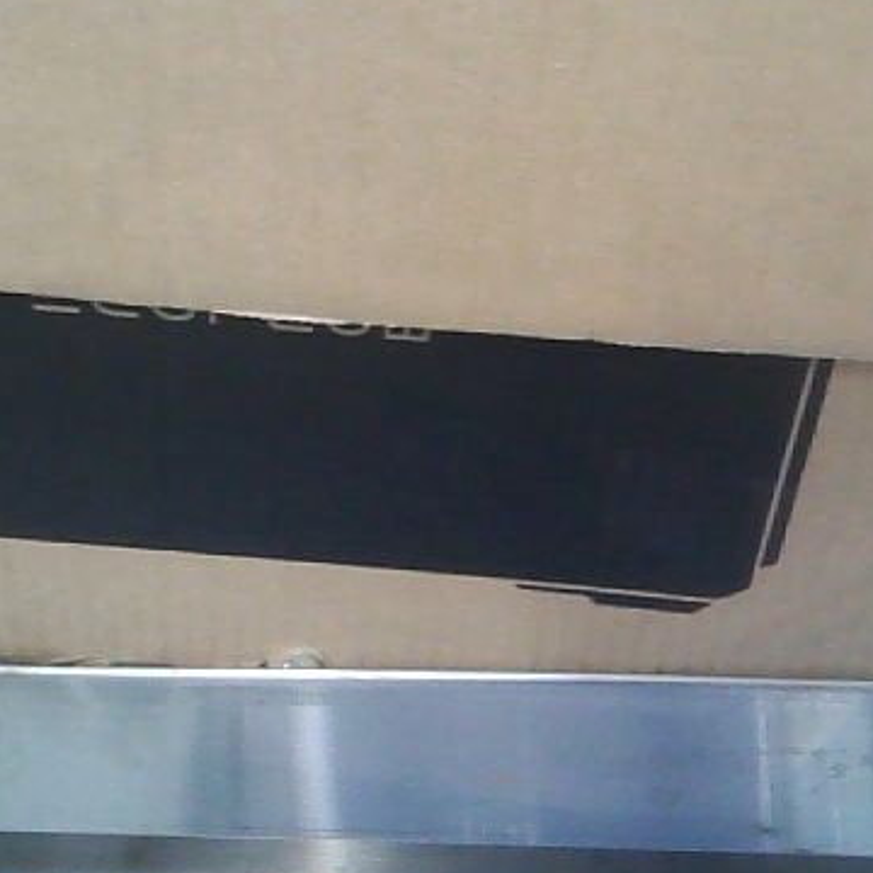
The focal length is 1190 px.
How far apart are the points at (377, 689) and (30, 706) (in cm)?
9.1
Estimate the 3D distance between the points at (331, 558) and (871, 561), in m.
0.127
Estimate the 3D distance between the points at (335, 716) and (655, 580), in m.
0.090
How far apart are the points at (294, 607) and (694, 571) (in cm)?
9.7
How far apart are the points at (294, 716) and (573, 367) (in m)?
0.124
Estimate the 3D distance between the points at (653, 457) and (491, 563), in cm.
4.8
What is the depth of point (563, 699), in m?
0.300
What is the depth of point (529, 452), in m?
0.266
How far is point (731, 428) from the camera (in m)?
0.259
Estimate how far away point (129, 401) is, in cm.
26.2
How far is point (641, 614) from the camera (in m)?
0.290
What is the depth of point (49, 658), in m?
0.304
